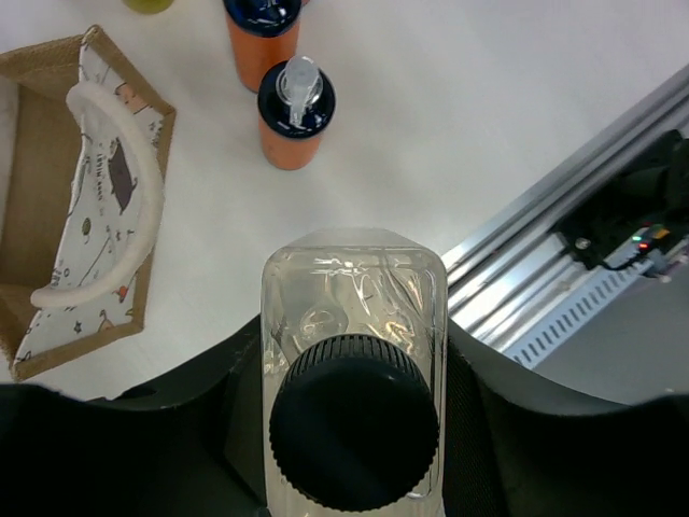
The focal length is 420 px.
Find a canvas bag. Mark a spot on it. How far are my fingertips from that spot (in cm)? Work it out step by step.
Where the fingertips would meet: at (352, 313), depth ~ 14.9 cm
Canvas bag: at (82, 198), depth ~ 25.8 cm
Ahead = object depth - fingertip depth = 25.8 - 14.9 = 10.9 cm
Right of the fingertips ~ -16.7 cm
Down from the fingertips ~ -5.7 cm
Straight-line distance = sqrt(ahead**2 + right**2 + down**2) = sqrt(10.9**2 + (-16.7)**2 + (-5.7)**2) = 20.7 cm
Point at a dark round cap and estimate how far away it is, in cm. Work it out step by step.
Position in the image: (355, 430)
Edge pixels: (269, 423), (437, 423)
Span in pixels = 437 - 269 = 168 px
Real span ~ 3.5 cm
Depth = focal length * real span / span in pixels = 420 * 3.5 / 168 = 8.8 cm
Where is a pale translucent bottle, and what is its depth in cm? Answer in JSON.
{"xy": [355, 298], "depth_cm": 11.6}
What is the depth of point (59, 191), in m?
0.385
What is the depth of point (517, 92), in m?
0.467
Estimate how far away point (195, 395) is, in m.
0.071
